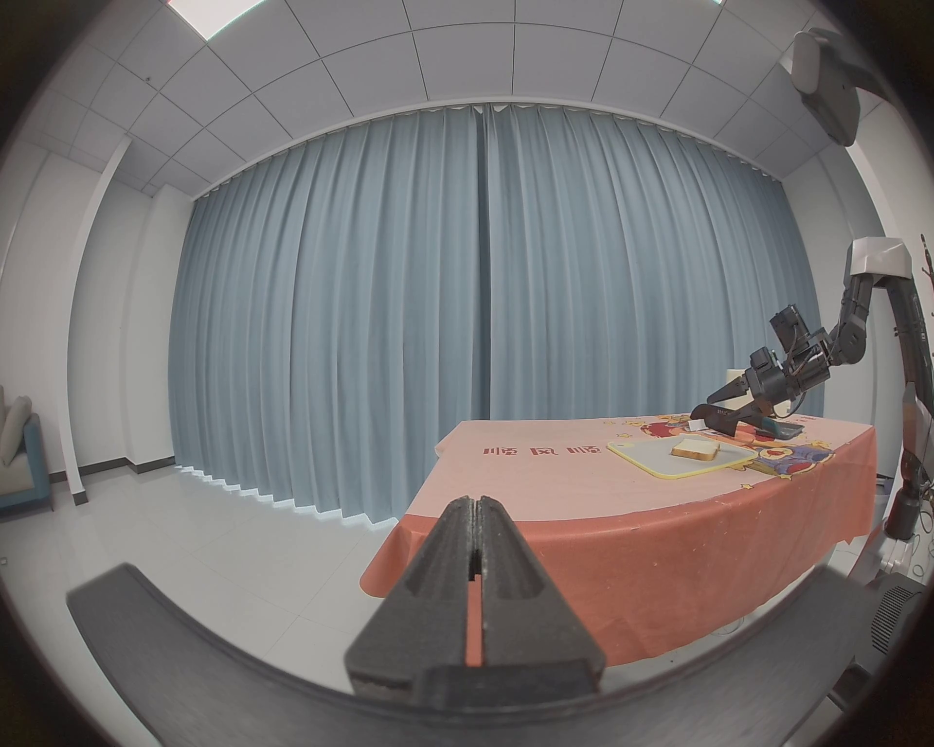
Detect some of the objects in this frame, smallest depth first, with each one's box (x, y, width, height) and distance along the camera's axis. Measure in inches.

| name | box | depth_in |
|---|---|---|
| yellow-edged cutting board | [607, 433, 150, 47] | 14.8 |
| blue curtain | [169, 107, 319, 414] | 53.9 |

